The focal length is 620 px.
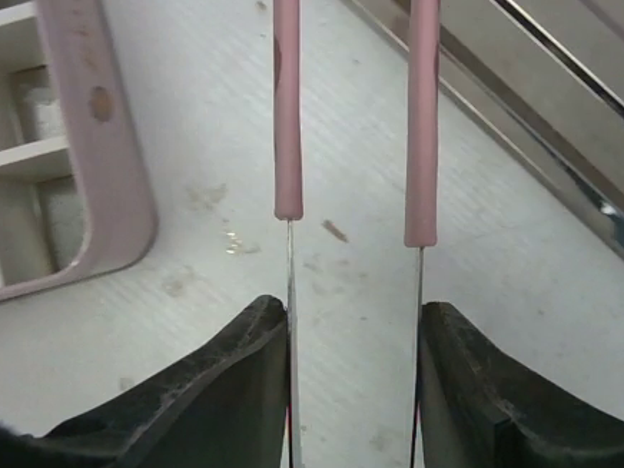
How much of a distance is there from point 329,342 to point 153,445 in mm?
198

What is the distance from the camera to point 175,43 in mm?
264

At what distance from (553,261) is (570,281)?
0.01 meters

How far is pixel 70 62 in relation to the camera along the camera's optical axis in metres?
0.22

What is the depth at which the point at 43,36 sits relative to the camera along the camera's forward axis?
0.21 metres

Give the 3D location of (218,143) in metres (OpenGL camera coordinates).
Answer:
(-0.038, 0.038, -0.263)

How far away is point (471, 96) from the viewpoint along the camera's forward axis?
242 mm

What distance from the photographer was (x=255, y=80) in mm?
260

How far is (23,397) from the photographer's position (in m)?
0.28

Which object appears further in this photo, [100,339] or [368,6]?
[100,339]

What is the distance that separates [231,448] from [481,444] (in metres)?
0.03

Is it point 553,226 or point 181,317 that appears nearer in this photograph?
point 553,226

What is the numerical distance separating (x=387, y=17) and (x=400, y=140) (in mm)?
49

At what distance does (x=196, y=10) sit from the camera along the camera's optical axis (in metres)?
0.26

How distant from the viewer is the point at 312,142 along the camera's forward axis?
0.846 feet

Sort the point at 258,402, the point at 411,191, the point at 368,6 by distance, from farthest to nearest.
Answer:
the point at 368,6 → the point at 411,191 → the point at 258,402

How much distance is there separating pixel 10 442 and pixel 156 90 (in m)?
0.24

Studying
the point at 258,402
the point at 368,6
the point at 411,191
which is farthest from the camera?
the point at 368,6

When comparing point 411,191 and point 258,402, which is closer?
point 258,402

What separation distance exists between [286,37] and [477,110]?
0.434 ft

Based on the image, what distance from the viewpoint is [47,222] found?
0.27 m

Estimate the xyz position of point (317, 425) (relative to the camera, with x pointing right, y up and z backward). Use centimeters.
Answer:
(0.3, -8.0, -26.0)

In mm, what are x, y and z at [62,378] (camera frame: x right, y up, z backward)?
(-106, -62, -274)
